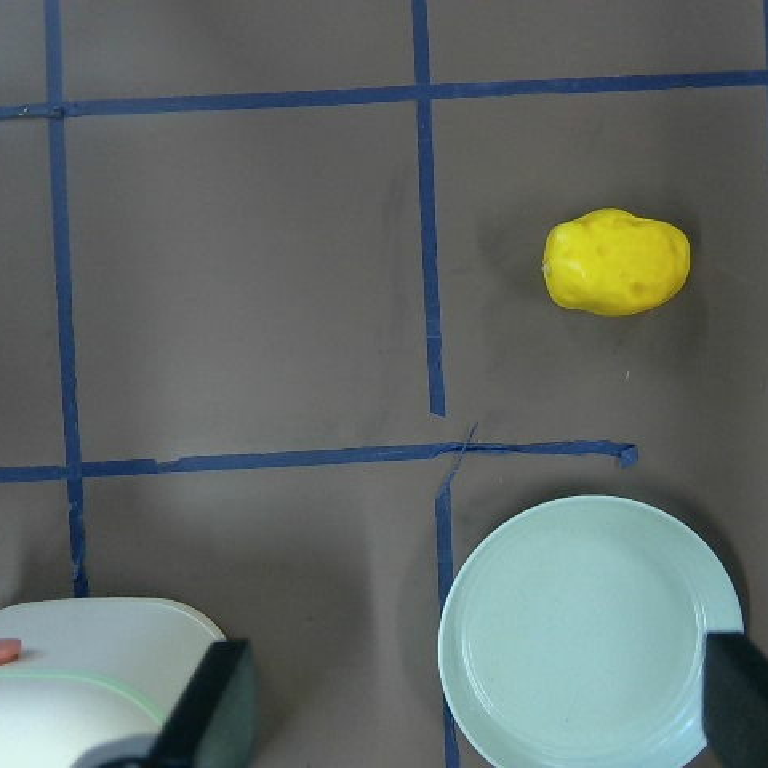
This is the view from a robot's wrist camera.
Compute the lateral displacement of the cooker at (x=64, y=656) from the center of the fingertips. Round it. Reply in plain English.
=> In the left-right direction, the cooker at (x=64, y=656) is displaced from the claw by 19 cm to the left.
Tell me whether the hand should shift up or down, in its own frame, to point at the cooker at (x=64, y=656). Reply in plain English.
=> For pointing at the cooker at (x=64, y=656), the required vertical shift in gripper coordinates is down.
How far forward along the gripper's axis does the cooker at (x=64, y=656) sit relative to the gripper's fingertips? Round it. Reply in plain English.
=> The axial distance from the jaws to the cooker at (x=64, y=656) is 19 cm.
